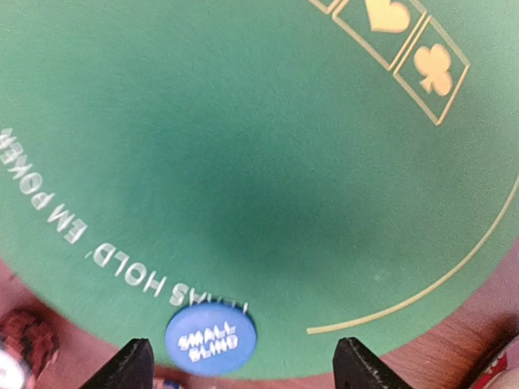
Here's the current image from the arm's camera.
left or right of the jaws: the blue button at (210, 337)
(A) right
(B) left

B

Question for the scene: gripper goes 3 centimeters ahead in its facing direction — is the blue button at (210, 337) still beyond it?
(A) Yes
(B) No

A

